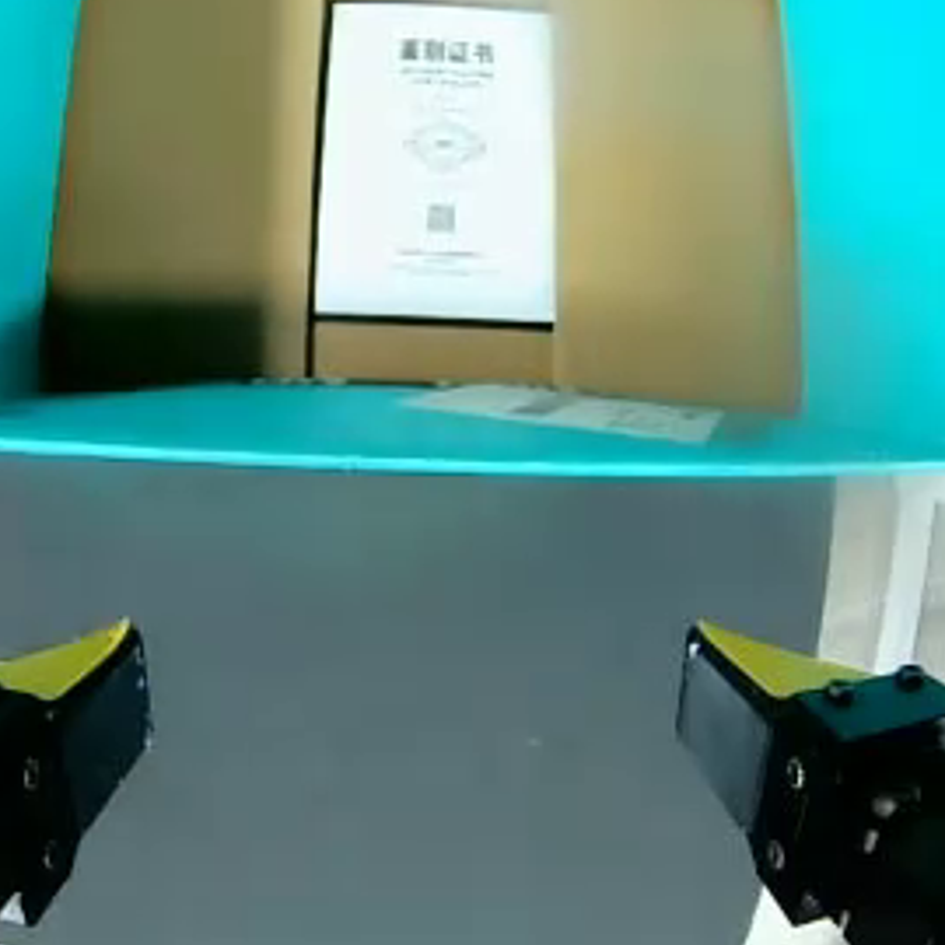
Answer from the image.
The width across the white card works out to 4.4 inches.
Seen from the camera, the white card lies at a depth of 13.6 inches.
